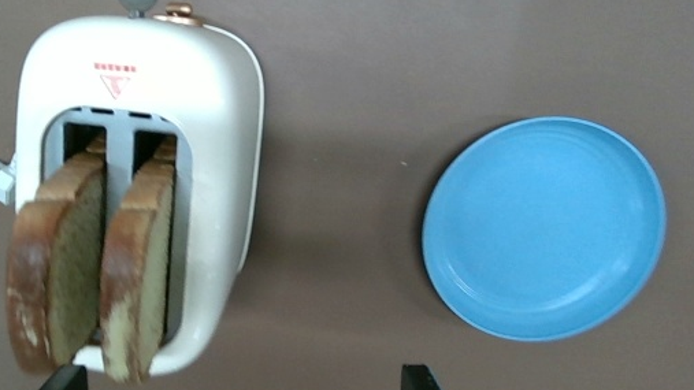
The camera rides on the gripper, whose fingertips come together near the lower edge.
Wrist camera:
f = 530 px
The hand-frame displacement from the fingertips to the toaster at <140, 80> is 2.6 inches left, 4.1 inches up and 5.4 inches forward.
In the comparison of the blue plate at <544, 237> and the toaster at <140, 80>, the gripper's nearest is the toaster.
